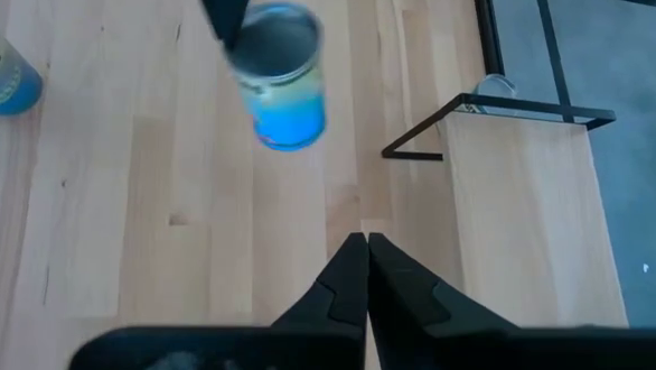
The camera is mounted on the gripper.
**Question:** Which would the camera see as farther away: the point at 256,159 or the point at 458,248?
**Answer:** the point at 256,159

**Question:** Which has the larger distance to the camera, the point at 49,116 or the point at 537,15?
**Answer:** the point at 537,15

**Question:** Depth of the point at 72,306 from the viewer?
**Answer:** around 372 mm

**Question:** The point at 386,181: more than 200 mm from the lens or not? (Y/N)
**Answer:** Y

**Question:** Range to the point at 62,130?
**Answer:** around 409 mm

